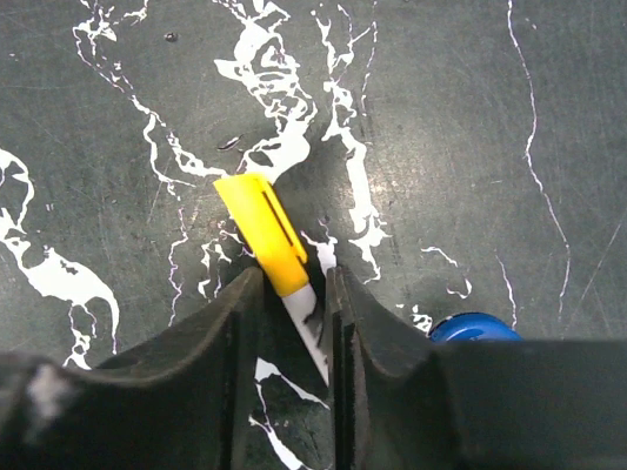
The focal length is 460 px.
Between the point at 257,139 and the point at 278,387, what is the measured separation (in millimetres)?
83

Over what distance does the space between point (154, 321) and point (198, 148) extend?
59 mm

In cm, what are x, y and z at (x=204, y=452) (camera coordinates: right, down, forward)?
(-1.6, 3.2, 6.8)

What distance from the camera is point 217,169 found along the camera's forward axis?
0.150 m

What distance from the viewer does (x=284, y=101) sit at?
0.149m

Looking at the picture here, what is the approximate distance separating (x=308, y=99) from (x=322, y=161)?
0.81 inches

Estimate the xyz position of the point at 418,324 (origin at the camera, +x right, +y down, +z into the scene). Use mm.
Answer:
(35, 30, 157)

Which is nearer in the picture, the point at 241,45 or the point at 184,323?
the point at 184,323

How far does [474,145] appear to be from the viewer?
0.500ft

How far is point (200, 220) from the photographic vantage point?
151mm

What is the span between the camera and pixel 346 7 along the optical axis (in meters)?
0.147

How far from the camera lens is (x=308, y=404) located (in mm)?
158

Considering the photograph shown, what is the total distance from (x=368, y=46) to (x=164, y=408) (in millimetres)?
131

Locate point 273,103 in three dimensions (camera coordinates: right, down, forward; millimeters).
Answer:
(-13, -42, 149)

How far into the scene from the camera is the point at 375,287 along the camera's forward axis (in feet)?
0.510

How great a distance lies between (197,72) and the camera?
147 millimetres

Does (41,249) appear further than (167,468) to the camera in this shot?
Yes

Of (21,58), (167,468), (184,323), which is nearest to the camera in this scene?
(167,468)

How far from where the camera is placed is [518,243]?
0.156 metres

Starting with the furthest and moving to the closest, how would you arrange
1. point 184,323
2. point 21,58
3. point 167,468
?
point 21,58, point 184,323, point 167,468

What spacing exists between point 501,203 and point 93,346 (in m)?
0.144

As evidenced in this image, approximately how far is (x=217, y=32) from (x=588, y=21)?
4.84 inches
